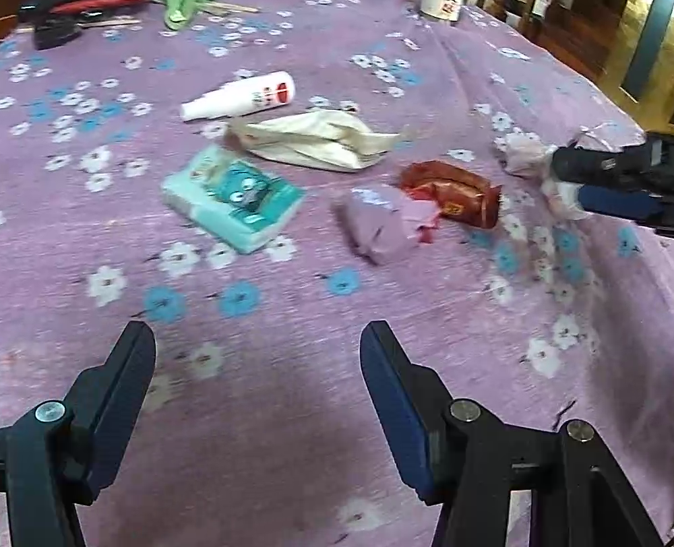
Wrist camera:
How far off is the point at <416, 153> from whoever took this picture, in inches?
13.1 inches
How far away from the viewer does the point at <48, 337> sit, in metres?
0.178 metres
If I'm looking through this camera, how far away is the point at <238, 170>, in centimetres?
25.0 centimetres
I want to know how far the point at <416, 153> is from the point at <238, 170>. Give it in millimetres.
156 millimetres
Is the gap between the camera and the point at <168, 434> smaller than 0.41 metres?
yes
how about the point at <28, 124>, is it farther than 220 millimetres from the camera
yes
